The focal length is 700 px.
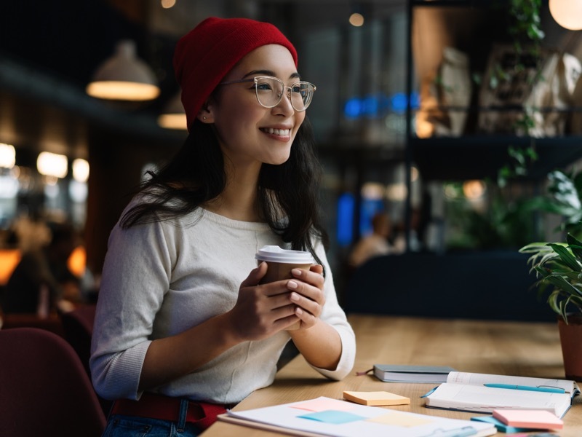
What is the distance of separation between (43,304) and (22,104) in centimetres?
397

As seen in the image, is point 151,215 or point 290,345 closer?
point 151,215

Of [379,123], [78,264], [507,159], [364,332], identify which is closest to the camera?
[364,332]

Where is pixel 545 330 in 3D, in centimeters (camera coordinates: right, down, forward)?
(101, 44, 278)

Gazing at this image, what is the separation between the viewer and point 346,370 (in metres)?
1.74

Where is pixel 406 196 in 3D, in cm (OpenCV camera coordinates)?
(52, -10, 316)

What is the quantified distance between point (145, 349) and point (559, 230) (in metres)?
1.58

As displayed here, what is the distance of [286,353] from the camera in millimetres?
3705

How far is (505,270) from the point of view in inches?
118

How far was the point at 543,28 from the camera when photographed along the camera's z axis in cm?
285

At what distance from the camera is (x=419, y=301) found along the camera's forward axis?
307 cm

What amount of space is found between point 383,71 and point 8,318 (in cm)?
1346

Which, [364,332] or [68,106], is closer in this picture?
[364,332]

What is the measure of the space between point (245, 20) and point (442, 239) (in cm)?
450

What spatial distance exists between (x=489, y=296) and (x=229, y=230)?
1700mm

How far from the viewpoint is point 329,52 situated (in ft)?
54.5

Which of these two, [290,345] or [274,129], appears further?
[290,345]

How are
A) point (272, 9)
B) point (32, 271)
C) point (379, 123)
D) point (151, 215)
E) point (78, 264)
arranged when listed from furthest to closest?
point (379, 123) → point (272, 9) → point (78, 264) → point (32, 271) → point (151, 215)

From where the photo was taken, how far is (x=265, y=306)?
53.7 inches

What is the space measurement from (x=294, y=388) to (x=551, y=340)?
49.9 inches

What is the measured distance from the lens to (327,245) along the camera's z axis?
76.5 inches

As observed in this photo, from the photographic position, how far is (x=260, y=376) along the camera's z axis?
5.47ft

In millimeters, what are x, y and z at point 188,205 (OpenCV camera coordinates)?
(-236, -29, 1616)
